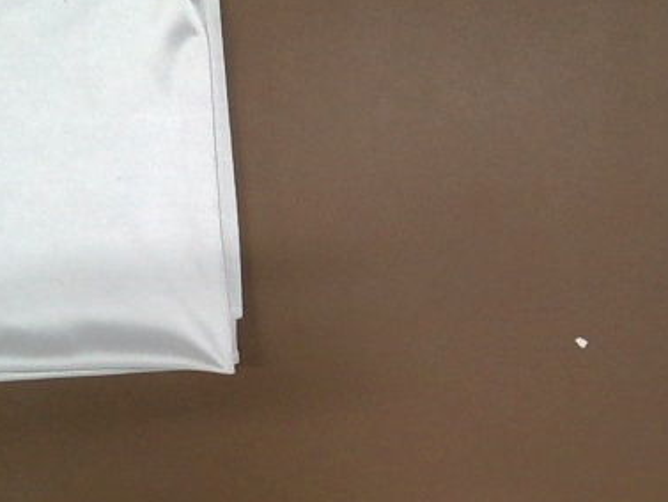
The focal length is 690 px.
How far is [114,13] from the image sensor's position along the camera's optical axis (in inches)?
20.51

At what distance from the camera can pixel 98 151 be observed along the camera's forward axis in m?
0.53

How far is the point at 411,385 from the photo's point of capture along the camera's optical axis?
22.00 inches

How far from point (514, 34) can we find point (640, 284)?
0.22m

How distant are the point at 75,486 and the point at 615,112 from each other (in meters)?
0.54

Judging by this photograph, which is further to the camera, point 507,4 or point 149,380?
point 149,380

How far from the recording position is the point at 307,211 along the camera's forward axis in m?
0.54

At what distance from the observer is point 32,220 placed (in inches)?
21.24

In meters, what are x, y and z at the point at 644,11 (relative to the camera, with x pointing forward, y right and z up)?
(0.523, 0.237, 0.182)

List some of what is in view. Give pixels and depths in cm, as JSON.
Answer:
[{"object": "tiny white crumb", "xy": [580, 343], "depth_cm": 55.3}, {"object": "white satin cloth", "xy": [7, 133], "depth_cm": 53.3}]

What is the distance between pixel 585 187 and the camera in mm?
539

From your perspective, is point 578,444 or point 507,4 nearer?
point 507,4

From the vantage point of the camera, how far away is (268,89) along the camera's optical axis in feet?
1.75

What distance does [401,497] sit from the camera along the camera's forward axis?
571mm

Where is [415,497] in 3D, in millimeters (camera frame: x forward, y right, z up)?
(571, 70, -211)

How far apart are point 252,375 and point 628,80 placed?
0.38 meters

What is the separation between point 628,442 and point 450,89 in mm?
330
